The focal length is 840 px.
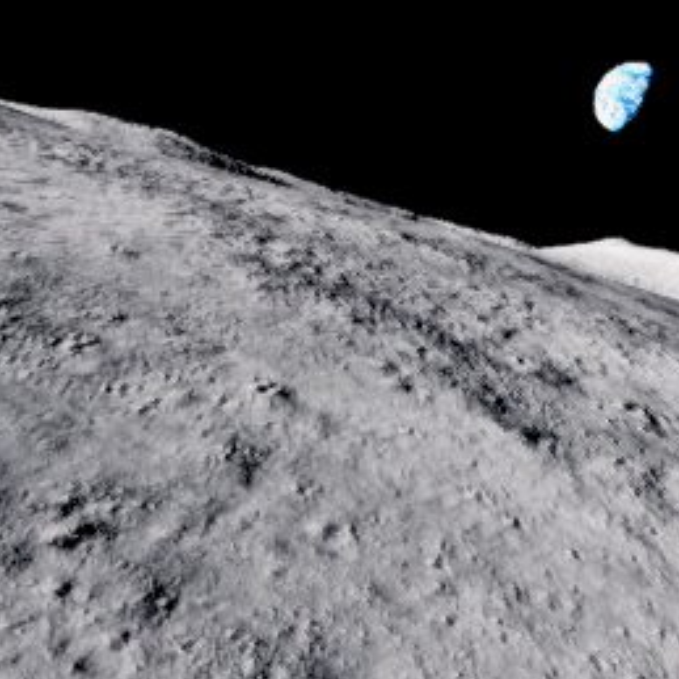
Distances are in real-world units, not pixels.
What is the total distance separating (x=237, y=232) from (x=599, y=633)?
32328 millimetres

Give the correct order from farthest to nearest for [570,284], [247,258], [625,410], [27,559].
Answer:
1. [570,284]
2. [247,258]
3. [625,410]
4. [27,559]

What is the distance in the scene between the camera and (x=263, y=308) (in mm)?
27383

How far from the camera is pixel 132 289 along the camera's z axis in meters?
25.7

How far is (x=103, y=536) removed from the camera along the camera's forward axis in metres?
12.7

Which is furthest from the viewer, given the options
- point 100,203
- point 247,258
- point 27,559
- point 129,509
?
point 100,203

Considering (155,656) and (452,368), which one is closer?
(155,656)

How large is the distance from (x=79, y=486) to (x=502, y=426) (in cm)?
1054

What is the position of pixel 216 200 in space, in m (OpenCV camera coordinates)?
(-6.88, -8.36, 54.15)

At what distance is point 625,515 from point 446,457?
158 inches

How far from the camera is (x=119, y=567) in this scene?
12066 mm

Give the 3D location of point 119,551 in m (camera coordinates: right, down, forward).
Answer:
(-2.87, 2.95, 12.42)

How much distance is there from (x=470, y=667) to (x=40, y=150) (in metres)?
54.7

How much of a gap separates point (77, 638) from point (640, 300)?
69559 mm

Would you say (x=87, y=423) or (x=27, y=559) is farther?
(x=87, y=423)

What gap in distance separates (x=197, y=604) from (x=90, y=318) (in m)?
12.0

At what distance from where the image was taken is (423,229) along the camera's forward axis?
7808 cm

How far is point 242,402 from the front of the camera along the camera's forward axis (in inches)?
740

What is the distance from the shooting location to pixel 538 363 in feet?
94.6

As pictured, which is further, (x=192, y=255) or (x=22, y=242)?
(x=192, y=255)

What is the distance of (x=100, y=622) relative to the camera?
1091 centimetres

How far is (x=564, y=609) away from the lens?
12802 millimetres

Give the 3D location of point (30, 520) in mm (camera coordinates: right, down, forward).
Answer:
(-4099, 2544, 12810)
